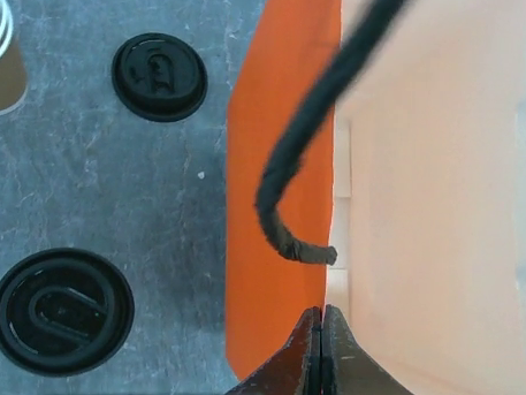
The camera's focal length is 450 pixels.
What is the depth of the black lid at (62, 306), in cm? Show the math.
True size ≈ 8.5 cm
Edges: (62, 249), (62, 374)
Apparent size = 374 - 249 = 125 px
Depth = focal length × true size / apparent size = 450 × 8.5 / 125 = 30.6 cm
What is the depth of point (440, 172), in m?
0.221
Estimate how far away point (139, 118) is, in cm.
43.2
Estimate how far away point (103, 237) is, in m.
0.407
